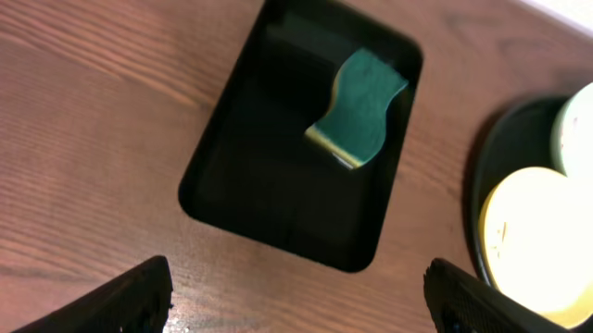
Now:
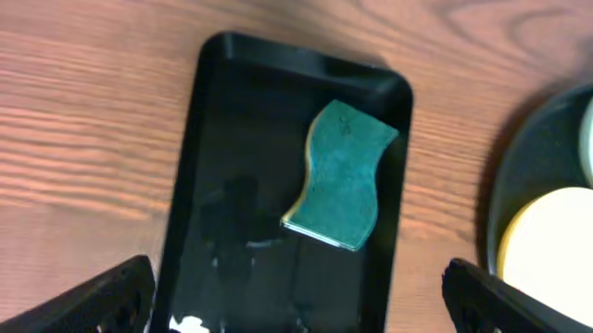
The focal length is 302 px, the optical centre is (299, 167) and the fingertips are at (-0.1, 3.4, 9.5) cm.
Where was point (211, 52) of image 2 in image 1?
[276, 2]
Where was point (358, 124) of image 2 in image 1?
[378, 69]
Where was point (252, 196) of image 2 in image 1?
[284, 112]
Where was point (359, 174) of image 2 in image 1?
[374, 107]
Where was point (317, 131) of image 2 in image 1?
[346, 67]
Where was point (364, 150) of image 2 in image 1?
[380, 90]
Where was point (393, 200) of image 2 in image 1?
[397, 140]
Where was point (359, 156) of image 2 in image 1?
[376, 94]
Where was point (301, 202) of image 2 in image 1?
[325, 117]
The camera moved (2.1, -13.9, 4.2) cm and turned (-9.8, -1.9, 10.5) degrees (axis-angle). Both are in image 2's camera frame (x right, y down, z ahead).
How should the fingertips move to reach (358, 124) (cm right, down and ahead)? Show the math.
Same point in image 1: (378, 69)
Lens distortion: small
Without the rotation = (378, 69) rotated by (9.8, 1.9, -10.5) degrees = (370, -8)
Disparity in y = -8 - 124 = -132 px
Pixels from centre = -8 - 167 = -175 px
Depth = (focal length * move down - pixels from centre * move ahead) / disparity = (302 * (-13.9) - (-175) * 4.2) / (-132) = (-4197.8 - (-735)) / (-132) = -3462.8 / (-132) = 26.2 cm
Right of the camera = (x - centre x) * depth / focal length = (358 - 299) * 26.2 / 302 = 5.1 cm
Down from the camera = (y - centre y) * depth / focal length = (124 - 167) * 26.2 / 302 = -3.7 cm
From the fingertips = (right, down, depth) - fingertips = (5.1, -3.7, 26.2) - (-0.1, 3.4, 9.5) = (5.2, -7.1, 16.7) cm
If I closed now, would that point be between the fingertips? no
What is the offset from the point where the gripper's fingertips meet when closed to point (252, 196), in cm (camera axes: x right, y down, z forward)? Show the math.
Same point in image 1: (284, 112)
Lens distortion: small
Without the rotation = (284, 112) rotated by (9.8, 1.9, -10.5) degrees = (278, 60)
Disparity in y = 60 - 196 = -136 px
Pixels from centre = 60 - 167 = -107 px
Depth = (focal length * move down - pixels from centre * move ahead) / disparity = (302 * (-13.9) - (-107) * 4.2) / (-136) = (-4197.8 - (-449.4)) / (-136) = -3748.4 / (-136) = 27.6 cm
Right of the camera = (x - centre x) * depth / focal length = (252 - 299) * 27.6 / 302 = -4.3 cm
Down from the camera = (y - centre y) * depth / focal length = (196 - 167) * 27.6 / 302 = 2.7 cm
From the fingertips = (right, down, depth) - fingertips = (-4.3, 2.7, 27.6) - (-0.1, 3.4, 9.5) = (-4.2, -0.7, 18.1) cm
If I closed now, would that point be between the fingertips? no
